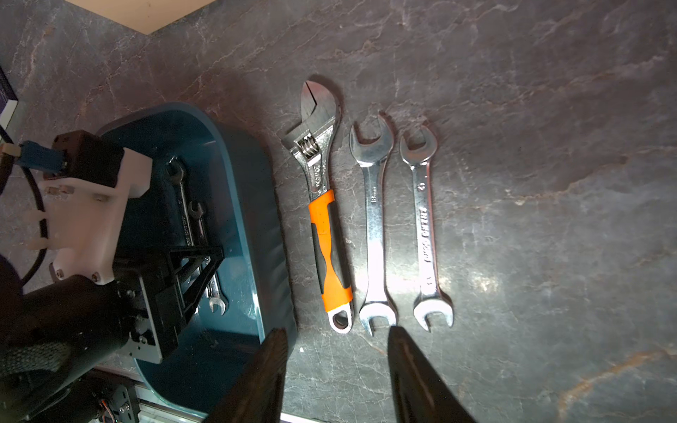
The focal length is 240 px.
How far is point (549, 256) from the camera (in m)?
0.163
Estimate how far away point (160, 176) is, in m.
0.265
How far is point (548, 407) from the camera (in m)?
0.179
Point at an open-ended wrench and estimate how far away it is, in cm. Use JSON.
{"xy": [431, 303], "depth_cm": 19.1}
